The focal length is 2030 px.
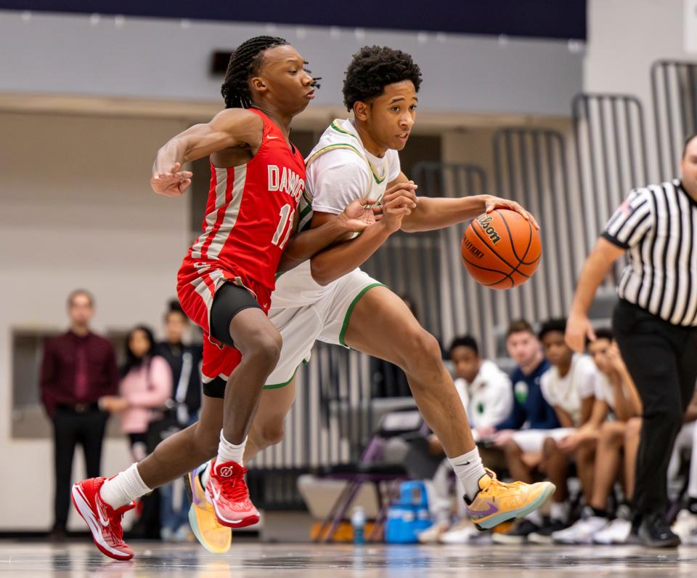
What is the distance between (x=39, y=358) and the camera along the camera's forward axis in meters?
20.7

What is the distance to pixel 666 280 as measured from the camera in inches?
366

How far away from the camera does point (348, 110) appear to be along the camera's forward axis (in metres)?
7.29

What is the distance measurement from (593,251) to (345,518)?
674 centimetres

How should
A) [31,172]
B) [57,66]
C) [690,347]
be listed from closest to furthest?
[690,347] < [57,66] < [31,172]

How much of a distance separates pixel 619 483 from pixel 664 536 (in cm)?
284

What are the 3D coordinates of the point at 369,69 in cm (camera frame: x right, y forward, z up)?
(7, 696, 75)

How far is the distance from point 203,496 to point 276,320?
37.8 inches

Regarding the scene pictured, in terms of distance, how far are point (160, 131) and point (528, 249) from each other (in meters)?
14.3

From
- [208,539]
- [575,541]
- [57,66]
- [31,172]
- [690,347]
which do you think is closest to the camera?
[208,539]

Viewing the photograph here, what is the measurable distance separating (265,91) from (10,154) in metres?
14.0

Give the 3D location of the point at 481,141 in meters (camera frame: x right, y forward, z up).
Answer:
(1.37, 20.97, 1.52)

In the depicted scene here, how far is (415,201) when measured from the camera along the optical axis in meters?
6.98

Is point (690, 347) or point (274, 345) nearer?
point (274, 345)

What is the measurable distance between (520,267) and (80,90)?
34.6 ft

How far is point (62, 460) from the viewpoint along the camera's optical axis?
16.0 m

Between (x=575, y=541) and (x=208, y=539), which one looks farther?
(x=575, y=541)

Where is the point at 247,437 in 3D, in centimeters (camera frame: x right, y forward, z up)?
(-38, 779, -57)

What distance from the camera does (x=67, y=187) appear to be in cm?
2088

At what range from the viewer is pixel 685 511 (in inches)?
446

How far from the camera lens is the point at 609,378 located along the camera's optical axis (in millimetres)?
11775

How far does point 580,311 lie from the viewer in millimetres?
9259

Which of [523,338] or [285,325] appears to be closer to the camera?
[285,325]
